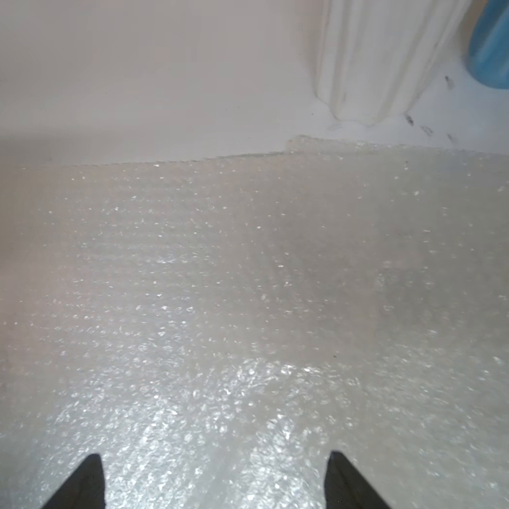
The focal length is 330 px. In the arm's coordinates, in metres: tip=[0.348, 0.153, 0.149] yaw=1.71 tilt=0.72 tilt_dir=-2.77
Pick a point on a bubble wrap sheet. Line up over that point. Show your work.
Bubble wrap sheet: at (216, 320)
Spot straight below the gripper: (248, 415)
Gap right in the image ≈ -0.023 m
Gap up in the image ≈ 0.063 m
Image right, in the arm's axes = (cos(yaw), sin(yaw)) = (cos(1.71), sin(1.71)) = (-0.139, 0.990)
Image up, in the arm's axes = (-sin(yaw), cos(yaw)) = (-0.990, -0.139)
Move = gap right · image right + gap up · image up = -0.023 · (-0.139, 0.990) + 0.063 · (-0.990, -0.139) = (-0.059, -0.032) m
Goal = tip + move = (0.348, 0.153) + (-0.059, -0.032) = (0.289, 0.121) m
Length of the move = √((-0.059)² + (-0.032)²) = 0.067 m
Lined up before moving (within 0.02 m)? 0.067 ≥ 0.02, so no
